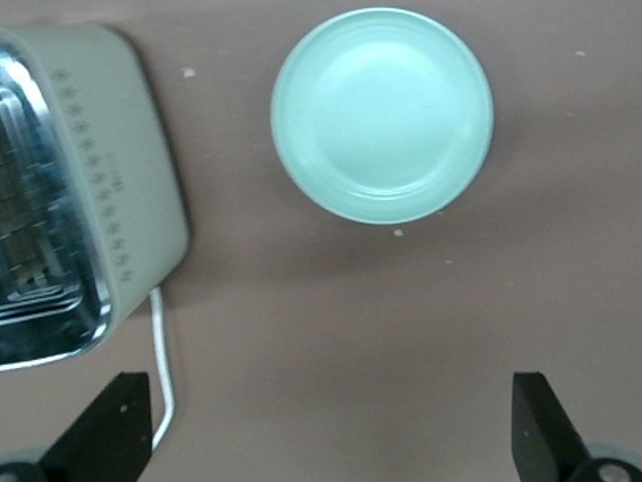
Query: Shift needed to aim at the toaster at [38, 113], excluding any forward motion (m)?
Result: left: 0.219m / up: 0.067m
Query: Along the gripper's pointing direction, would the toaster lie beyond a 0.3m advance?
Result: no
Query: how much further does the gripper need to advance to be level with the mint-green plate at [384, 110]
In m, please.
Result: 0.421m
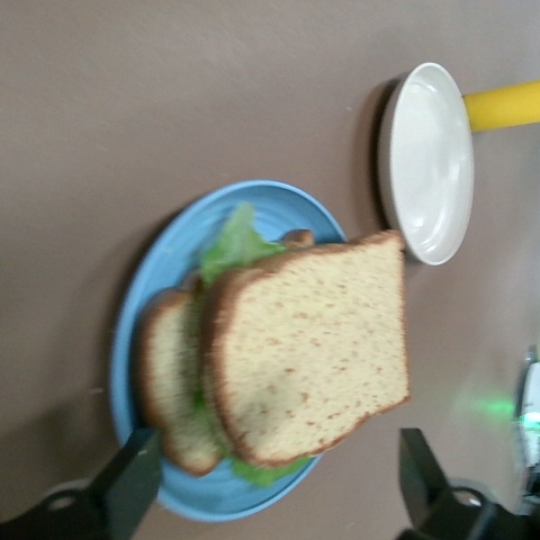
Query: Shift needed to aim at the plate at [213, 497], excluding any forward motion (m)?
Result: left: 0.046m / down: 0.076m
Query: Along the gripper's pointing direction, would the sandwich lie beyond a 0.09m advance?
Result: no
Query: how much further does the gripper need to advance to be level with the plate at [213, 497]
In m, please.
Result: 0.083m
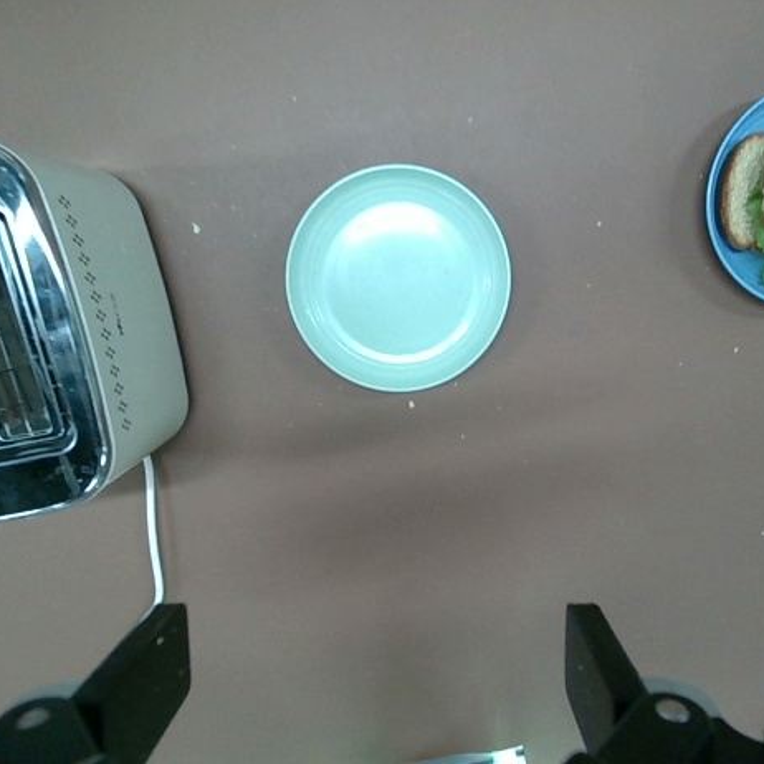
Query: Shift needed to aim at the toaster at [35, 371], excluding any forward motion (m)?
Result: left: 0.242m / up: 0.042m
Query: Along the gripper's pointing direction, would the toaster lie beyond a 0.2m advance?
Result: yes
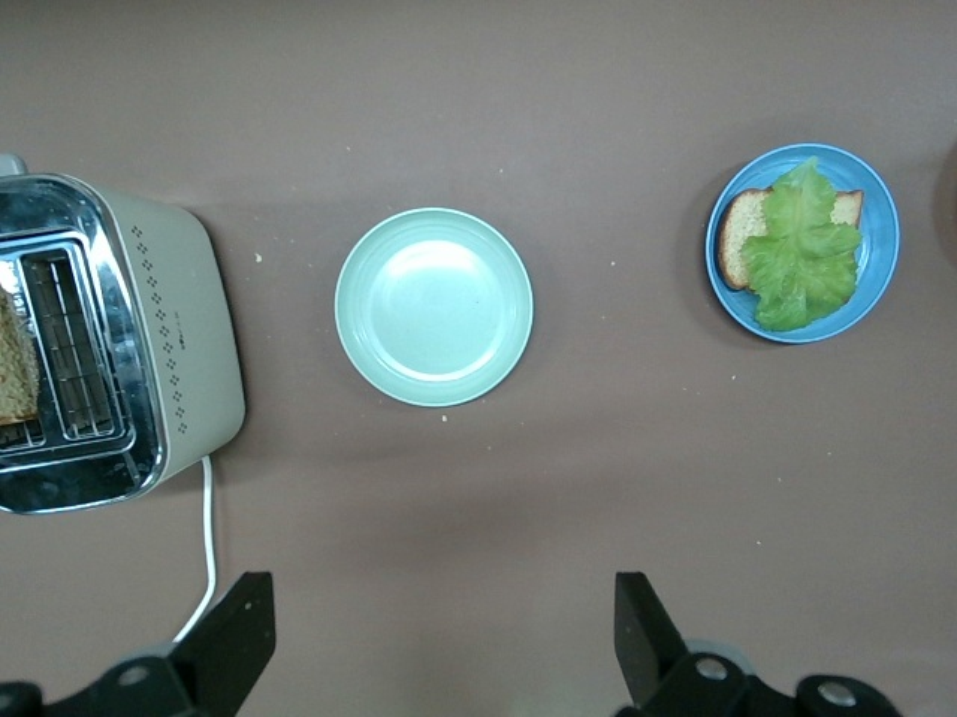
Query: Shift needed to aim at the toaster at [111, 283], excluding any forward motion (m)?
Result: left: 0.261m / up: 0.099m
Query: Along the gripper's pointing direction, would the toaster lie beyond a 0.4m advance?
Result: no
